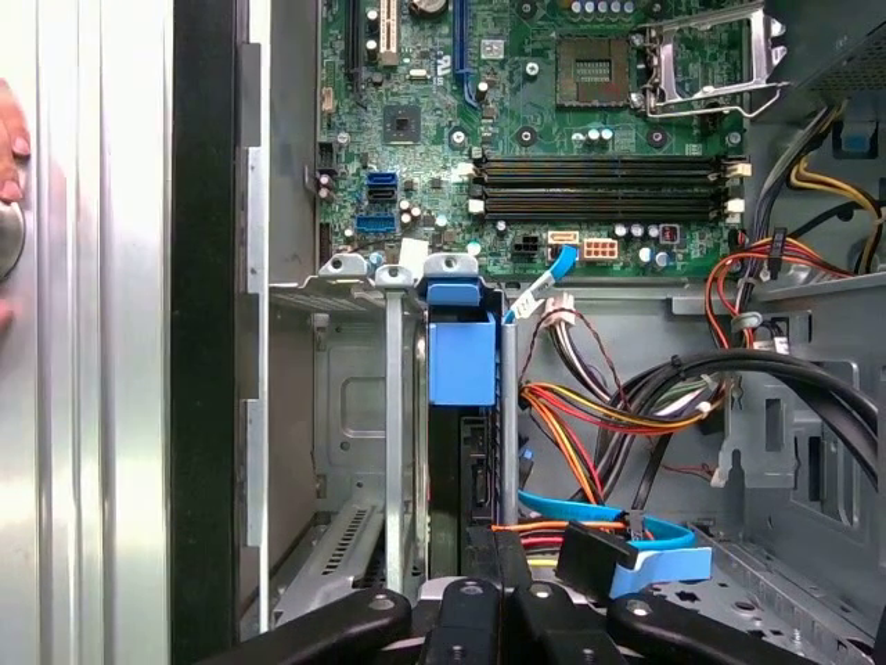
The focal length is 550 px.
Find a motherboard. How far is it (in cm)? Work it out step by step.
Location: (487, 132)
Edge pixels: (320, 139), (742, 139)
Span in pixels = 742 − 320 = 422 px
Real span ≈ 24.4 cm
Depth = focal length × real span ÷ span in pixels = 550 × 24.4 ÷ 422 = 31.8 cm
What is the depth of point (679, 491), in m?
0.327
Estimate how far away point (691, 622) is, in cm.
10.2
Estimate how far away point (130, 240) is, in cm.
33.8
